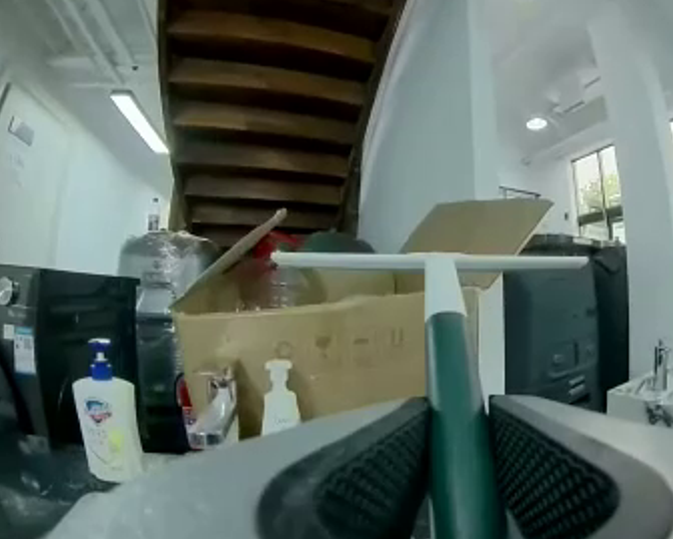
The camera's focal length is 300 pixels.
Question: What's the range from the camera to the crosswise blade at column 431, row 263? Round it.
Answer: 16 cm

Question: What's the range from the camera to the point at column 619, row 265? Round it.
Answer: 104 cm

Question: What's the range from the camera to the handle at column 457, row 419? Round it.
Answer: 9 cm

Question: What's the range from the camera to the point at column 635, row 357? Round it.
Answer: 84 cm

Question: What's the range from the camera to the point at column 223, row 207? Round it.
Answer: 239 cm

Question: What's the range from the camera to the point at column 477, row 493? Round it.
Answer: 7 cm

